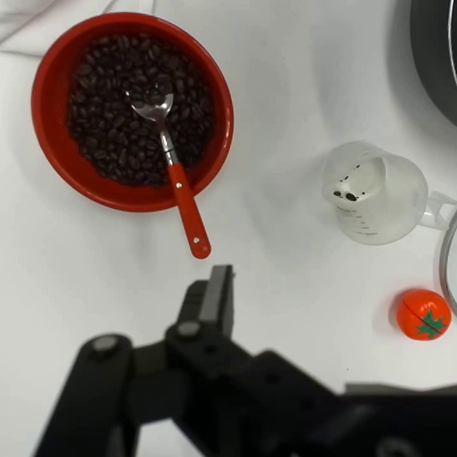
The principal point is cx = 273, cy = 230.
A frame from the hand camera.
**Question:** position of the measuring jug wrt camera, x right, y down, z forward, units inches?
**Answer:** (3.8, -1.0, 17.5)

